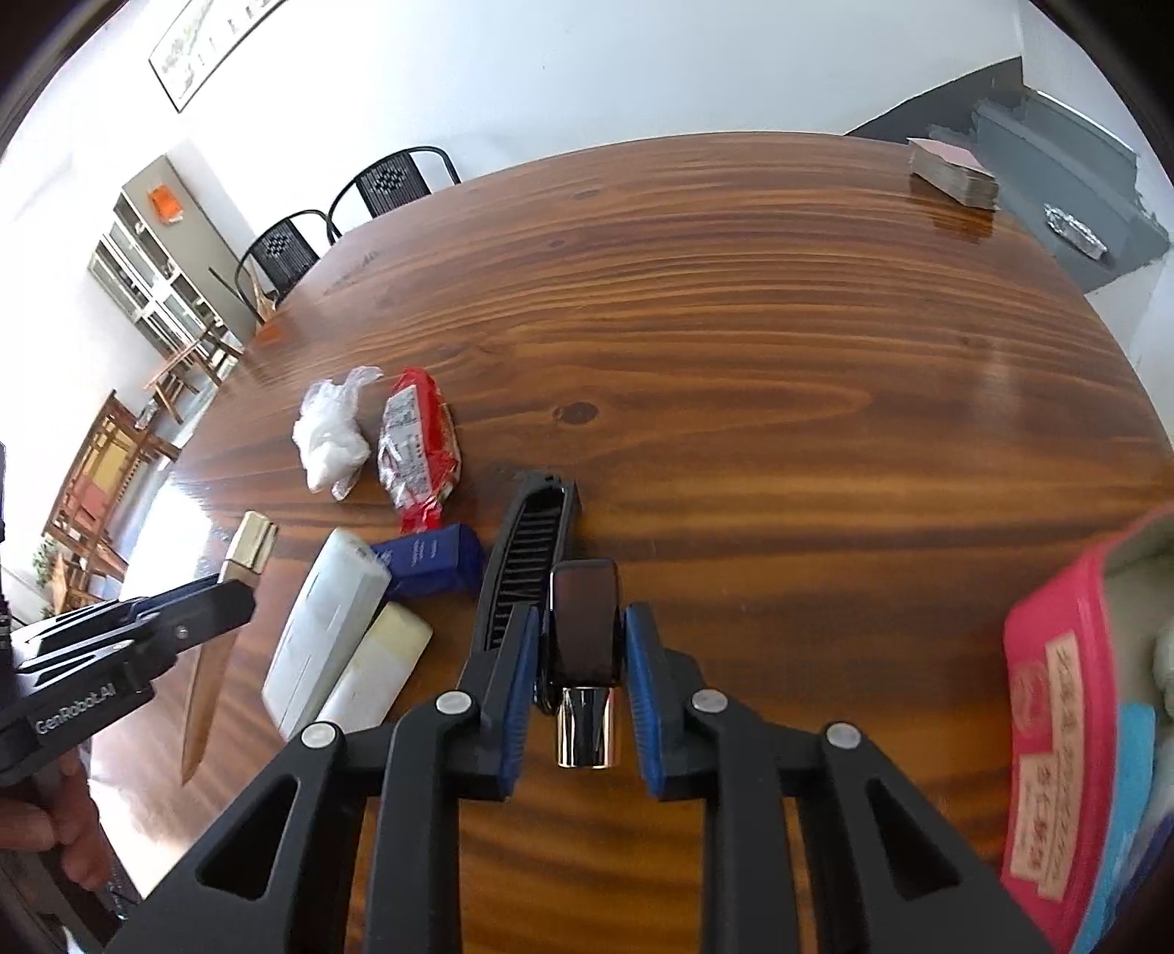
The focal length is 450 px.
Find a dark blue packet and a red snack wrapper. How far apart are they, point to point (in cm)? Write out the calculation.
Dark blue packet: pixel (434, 558), depth: about 17.5 cm
Red snack wrapper: pixel (415, 448), depth: about 20.9 cm
Offset across the image: about 5.3 cm
Depth offset = 20.9 - 17.5 = 3.4 cm
Distance = sqrt(offset across the image^2 + depth offset^2) = sqrt(5.3^2 + 3.4^2) = 6.3 cm
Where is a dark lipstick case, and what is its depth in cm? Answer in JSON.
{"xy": [582, 624], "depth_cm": 11.4}
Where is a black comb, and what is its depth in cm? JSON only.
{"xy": [529, 551], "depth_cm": 16.2}
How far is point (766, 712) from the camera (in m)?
0.132
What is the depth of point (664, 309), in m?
0.249
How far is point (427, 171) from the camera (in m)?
1.428
